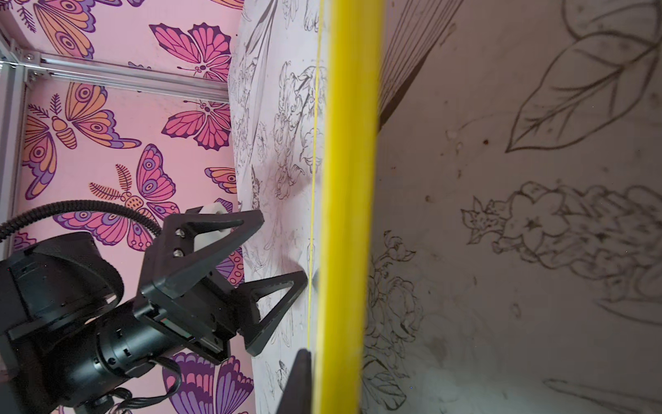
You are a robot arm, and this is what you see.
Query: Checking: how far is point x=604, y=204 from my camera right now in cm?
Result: About 8.4 centimetres from the camera.
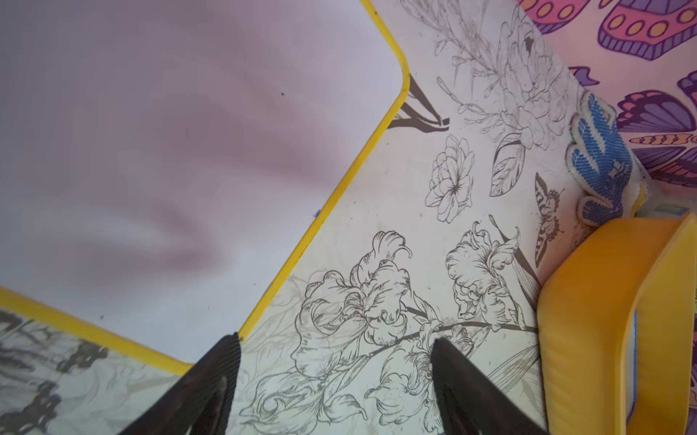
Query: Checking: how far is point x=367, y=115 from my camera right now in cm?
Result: About 15.7 centimetres from the camera.
